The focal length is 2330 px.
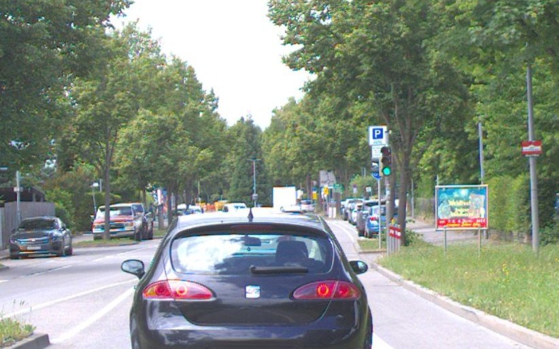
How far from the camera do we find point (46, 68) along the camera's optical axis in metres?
57.7

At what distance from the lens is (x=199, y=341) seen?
15494 millimetres

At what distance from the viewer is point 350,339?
1553cm

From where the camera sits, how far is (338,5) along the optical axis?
246 ft

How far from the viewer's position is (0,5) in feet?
184

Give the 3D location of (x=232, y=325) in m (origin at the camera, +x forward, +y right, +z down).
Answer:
(15.50, -0.31, 1.00)

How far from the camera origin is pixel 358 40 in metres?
75.5

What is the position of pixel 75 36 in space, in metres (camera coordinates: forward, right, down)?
(60.09, -5.24, -3.54)

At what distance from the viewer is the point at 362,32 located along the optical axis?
72928 millimetres

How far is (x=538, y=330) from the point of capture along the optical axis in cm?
2620

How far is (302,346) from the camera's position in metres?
15.5
